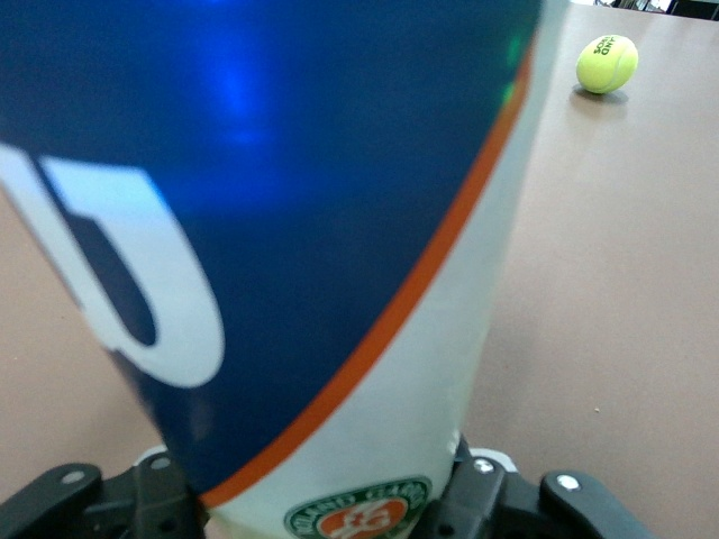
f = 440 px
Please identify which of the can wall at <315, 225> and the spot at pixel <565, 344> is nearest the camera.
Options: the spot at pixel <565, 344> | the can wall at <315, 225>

the can wall at <315, 225>

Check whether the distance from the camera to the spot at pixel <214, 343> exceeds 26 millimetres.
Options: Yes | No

Yes

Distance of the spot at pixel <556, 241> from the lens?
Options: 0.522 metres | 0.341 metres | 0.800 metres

0.341 metres

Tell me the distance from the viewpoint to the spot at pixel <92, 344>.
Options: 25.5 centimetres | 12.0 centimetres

25.5 centimetres

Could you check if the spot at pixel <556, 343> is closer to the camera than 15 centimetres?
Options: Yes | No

No

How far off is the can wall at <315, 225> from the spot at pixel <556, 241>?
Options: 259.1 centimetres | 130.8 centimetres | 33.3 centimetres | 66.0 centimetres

33.3 centimetres

